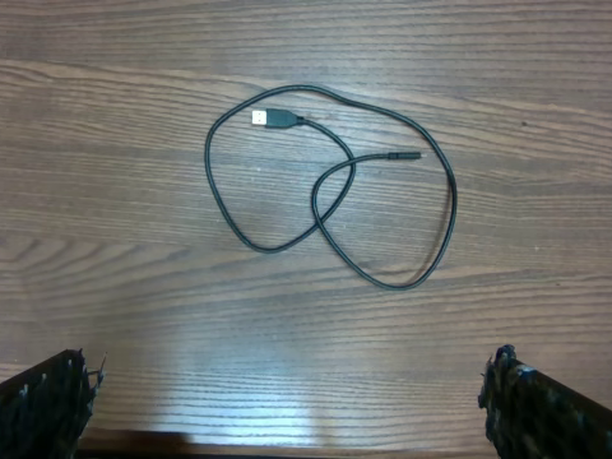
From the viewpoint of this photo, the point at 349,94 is 39.2cm away.
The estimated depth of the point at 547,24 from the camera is 40.3cm.
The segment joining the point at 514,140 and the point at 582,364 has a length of 24.2cm.
